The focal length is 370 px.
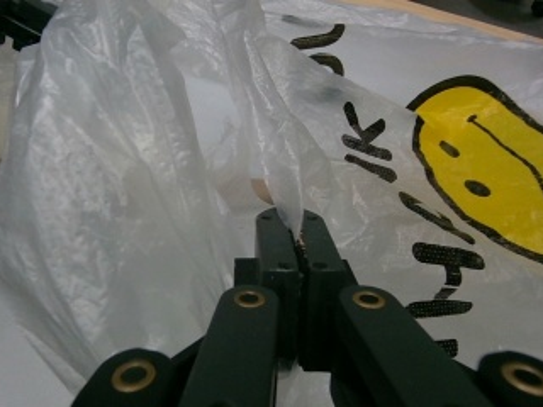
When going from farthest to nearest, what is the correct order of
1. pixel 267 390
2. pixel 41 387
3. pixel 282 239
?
pixel 41 387, pixel 282 239, pixel 267 390

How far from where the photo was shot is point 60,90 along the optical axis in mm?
133

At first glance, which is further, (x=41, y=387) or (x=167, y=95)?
(x=41, y=387)

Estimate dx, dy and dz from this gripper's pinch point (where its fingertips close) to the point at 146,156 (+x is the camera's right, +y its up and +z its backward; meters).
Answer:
(-0.050, 0.024, -0.026)

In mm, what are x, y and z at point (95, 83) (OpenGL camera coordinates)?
(-67, 46, -137)

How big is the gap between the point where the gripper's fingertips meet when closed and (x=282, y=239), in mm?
19

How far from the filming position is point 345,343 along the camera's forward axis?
2.59 inches

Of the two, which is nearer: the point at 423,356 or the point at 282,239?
the point at 423,356

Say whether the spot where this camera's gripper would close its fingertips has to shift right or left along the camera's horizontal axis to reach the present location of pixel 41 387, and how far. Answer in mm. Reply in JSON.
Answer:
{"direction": "left", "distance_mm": 132}

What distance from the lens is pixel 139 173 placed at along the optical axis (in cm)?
13.8

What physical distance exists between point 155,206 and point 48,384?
5.72 inches

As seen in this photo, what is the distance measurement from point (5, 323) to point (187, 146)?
18.7cm

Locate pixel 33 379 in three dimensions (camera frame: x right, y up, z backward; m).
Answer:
(-0.137, -0.101, -0.202)

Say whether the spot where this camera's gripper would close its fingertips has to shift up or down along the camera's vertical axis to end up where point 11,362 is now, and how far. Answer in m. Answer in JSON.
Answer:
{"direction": "down", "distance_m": 0.087}

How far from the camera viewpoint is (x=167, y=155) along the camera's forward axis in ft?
0.453

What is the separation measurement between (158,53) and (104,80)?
0.078ft

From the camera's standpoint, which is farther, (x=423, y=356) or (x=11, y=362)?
(x=11, y=362)

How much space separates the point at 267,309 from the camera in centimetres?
6.7

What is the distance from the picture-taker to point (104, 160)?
136mm

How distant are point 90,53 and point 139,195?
5.8 centimetres

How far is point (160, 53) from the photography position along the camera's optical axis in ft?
0.470

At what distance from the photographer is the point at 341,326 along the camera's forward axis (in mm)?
67

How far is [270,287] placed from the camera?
79 millimetres

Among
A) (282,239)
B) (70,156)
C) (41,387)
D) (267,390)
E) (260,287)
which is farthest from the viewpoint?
(41,387)

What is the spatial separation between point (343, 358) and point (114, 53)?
0.134 m

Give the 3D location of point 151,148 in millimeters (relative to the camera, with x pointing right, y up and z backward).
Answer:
(-46, 21, -138)
